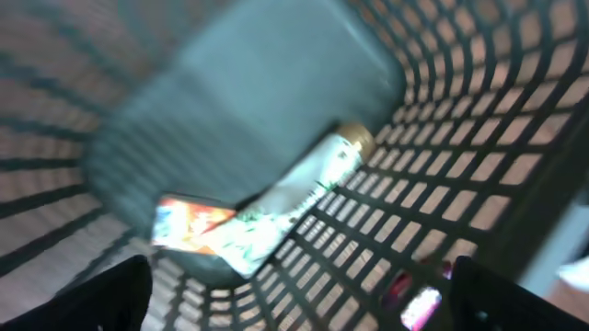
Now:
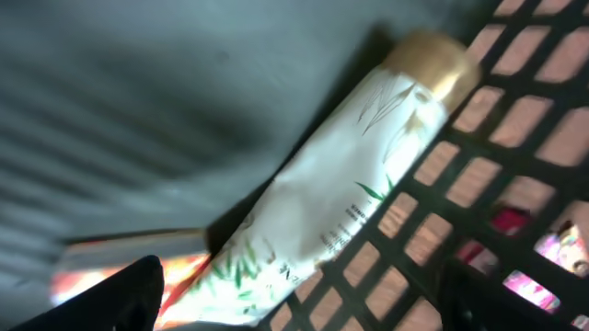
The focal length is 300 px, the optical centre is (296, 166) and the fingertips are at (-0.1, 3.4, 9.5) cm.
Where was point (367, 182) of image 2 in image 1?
[319, 179]
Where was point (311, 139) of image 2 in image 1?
[296, 164]
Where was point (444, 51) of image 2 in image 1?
[360, 129]
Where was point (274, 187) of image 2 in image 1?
[274, 187]
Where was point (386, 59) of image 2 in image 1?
[336, 131]
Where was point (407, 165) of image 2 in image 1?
[340, 175]
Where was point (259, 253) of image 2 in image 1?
[260, 211]
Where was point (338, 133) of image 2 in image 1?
[310, 160]
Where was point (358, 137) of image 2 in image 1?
[318, 161]
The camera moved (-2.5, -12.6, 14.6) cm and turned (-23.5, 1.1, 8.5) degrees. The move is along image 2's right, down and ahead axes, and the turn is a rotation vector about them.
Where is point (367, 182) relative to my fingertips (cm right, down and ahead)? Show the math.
Match in image 1: (319, 179)
Lens distortion: small
Corrected for the turn = (319, 179) rotated by (23.5, -1.1, -8.5) degrees = (307, 48)
Shift in y = 48 - 182 = -134 px
Pixels from centre = 48 - 166 = -118 px
Depth = (focal length × move down - pixels from centre × move ahead) / shift = (300 × (-12.6) - (-118) × 14.6) / (-134) = (-3780 - (-1722.8)) / (-134) = -2057.2 / (-134) = 15.4 cm
Right of the camera = (x - centre x) × depth / focal length = (367 - 296) × 15.4 / 300 = 3.6 cm
Down from the camera = (y - centre y) × depth / focal length = (182 - 166) × 15.4 / 300 = 0.8 cm
Offset = (right, down, depth) - fingertips = (3.6, 0.8, 15.4) - (-0.1, 3.4, 9.5) = (3.7, -2.6, 5.9) cm
Between the fingers? no
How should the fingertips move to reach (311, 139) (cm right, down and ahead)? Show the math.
Match in image 1: (296, 164)
Lens distortion: small
Corrected for the turn = (296, 164) rotated by (23.5, -1.1, -8.5) degrees = (280, 34)
Shift in y = 34 - 139 = -105 px
Pixels from centre = 34 - 166 = -132 px
Depth = (focal length × move down - pixels from centre × move ahead) / shift = (300 × (-12.6) - (-132) × 14.6) / (-105) = (-3780 - (-1927.2)) / (-105) = -1852.8 / (-105) = 17.6 cm
Right of the camera = (x - centre x) × depth / focal length = (311 - 296) × 17.6 / 300 = 0.9 cm
Down from the camera = (y - centre y) × depth / focal length = (139 - 166) × 17.6 / 300 = -1.6 cm
Offset = (right, down, depth) - fingertips = (0.9, -1.6, 17.6) - (-0.1, 3.4, 9.5) = (1.0, -5.0, 8.1) cm
Between the fingers? no
